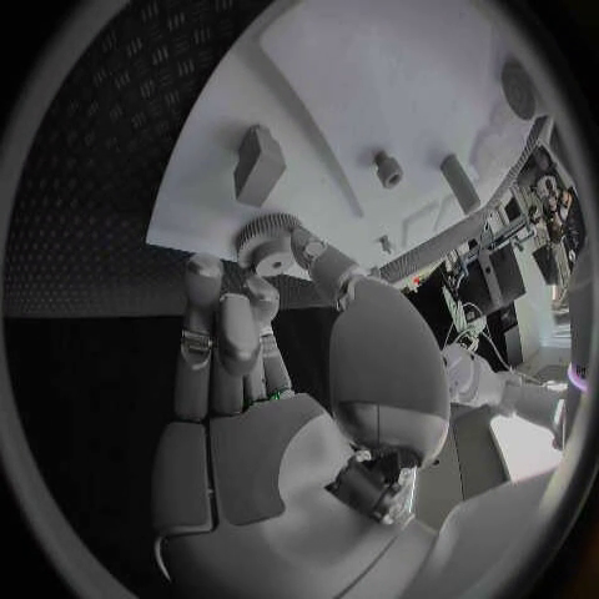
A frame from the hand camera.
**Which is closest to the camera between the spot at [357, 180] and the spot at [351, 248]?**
The spot at [357, 180]

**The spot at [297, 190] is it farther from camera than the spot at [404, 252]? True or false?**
False

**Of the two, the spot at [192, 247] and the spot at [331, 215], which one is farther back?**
The spot at [331, 215]

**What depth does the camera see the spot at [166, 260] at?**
0.119m

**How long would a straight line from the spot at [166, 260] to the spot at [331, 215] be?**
0.148m

